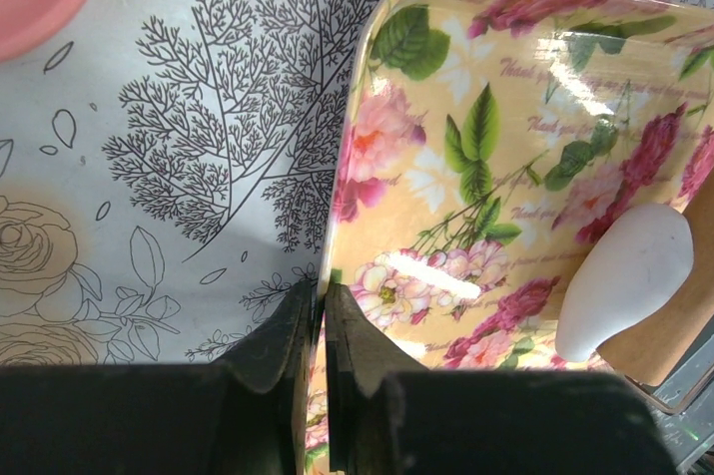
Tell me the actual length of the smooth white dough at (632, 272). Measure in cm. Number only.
8.2
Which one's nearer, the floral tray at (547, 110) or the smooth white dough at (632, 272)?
floral tray
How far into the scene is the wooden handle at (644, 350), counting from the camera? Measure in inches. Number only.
7.7
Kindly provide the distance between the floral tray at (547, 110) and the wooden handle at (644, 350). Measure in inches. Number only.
5.1
